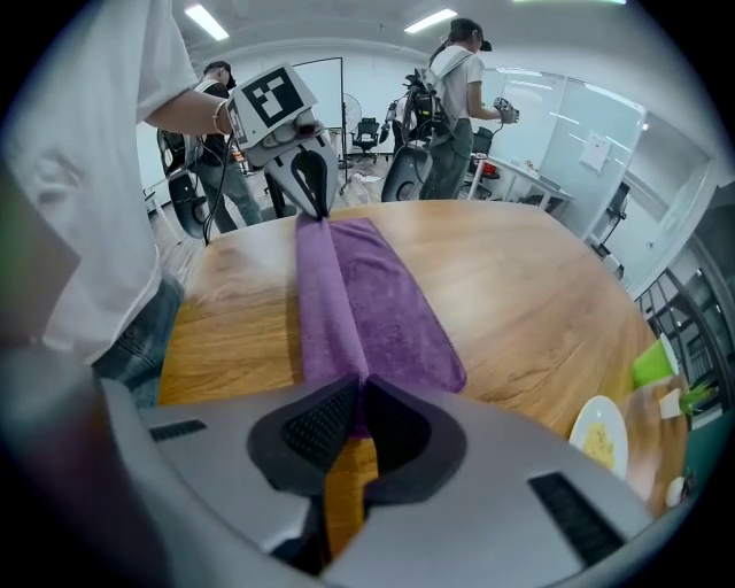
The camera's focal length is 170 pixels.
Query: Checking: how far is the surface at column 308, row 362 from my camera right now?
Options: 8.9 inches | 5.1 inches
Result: 5.1 inches
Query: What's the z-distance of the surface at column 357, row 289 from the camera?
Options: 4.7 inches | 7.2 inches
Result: 7.2 inches
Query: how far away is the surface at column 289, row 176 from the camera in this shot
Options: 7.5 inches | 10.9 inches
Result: 7.5 inches
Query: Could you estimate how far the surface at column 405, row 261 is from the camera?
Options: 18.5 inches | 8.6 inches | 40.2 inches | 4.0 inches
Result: 8.6 inches
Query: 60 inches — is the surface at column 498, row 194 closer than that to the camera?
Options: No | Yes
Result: No
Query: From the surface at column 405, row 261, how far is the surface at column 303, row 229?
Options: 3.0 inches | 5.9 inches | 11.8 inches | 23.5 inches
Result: 5.9 inches
